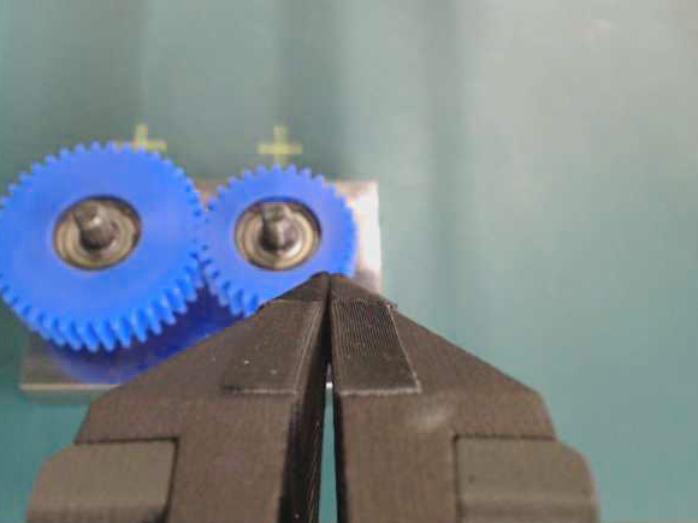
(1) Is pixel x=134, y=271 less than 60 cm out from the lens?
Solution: yes
